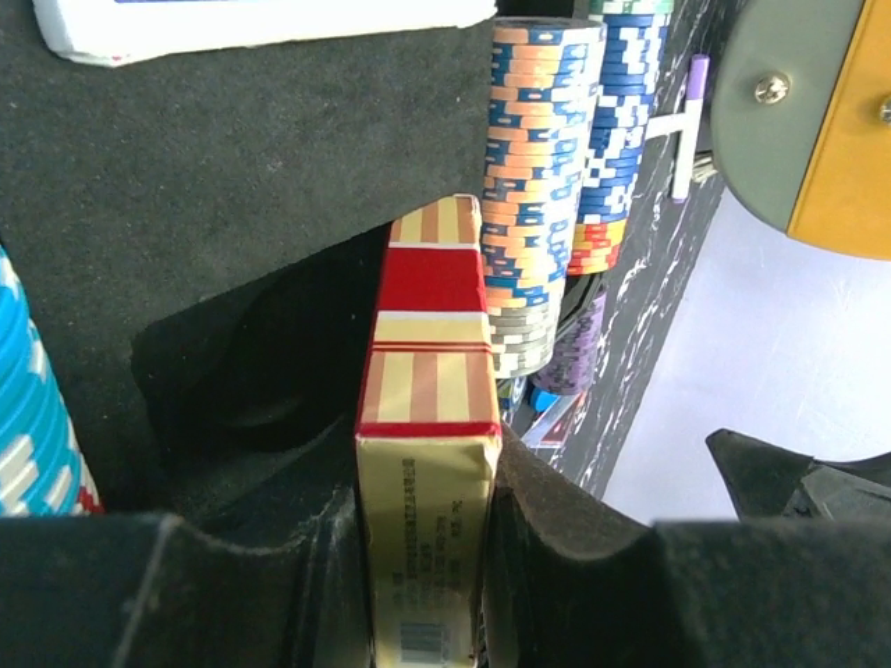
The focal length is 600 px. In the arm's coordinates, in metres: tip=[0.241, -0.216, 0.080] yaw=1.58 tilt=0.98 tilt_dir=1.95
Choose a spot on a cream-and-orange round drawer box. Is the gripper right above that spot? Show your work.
Cream-and-orange round drawer box: at (874, 117)
Where the gripper would land: (325, 363)
Offset right in the image ≈ 0.415 m
Offset up in the image ≈ 0.008 m
Image right, in the arm's axes = (cos(yaw), sin(yaw)) = (cos(1.58), sin(1.58)) = (-0.009, 1.000)
Image up, in the arm's axes = (-sin(yaw), cos(yaw)) = (-1.000, -0.009)
Move = offset right × image right + offset up × image up = 0.415 × (-0.009, 1.000) + 0.008 × (-1.000, -0.009) = (-0.012, 0.415) m
Goal = tip + move = (0.241, -0.216) + (-0.012, 0.415) = (0.229, 0.199) m
Length of the move = √((-0.012)² + 0.415²) = 0.415 m
Lined up (within 0.02 m)? 0.415 ≥ 0.02, so no
